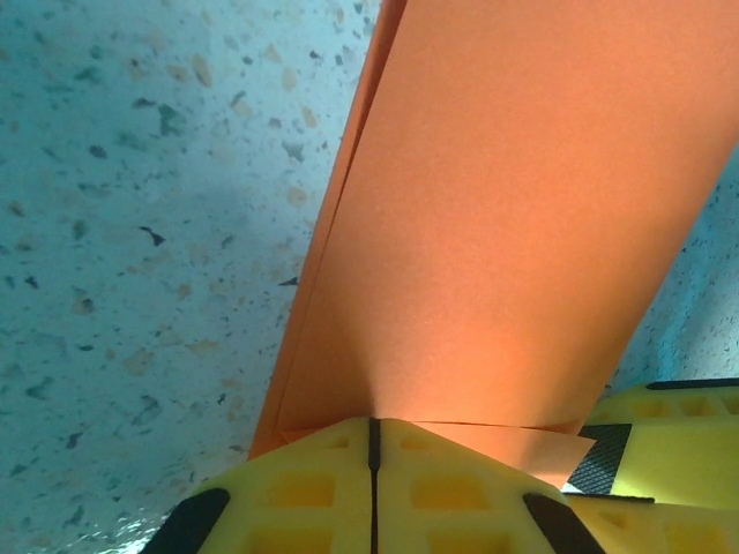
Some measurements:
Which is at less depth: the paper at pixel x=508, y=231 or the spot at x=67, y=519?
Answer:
The spot at x=67, y=519
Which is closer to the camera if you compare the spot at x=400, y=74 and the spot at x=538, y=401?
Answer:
The spot at x=400, y=74
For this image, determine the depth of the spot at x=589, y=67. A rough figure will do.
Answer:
88 mm
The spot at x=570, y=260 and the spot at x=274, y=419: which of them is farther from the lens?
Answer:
The spot at x=570, y=260
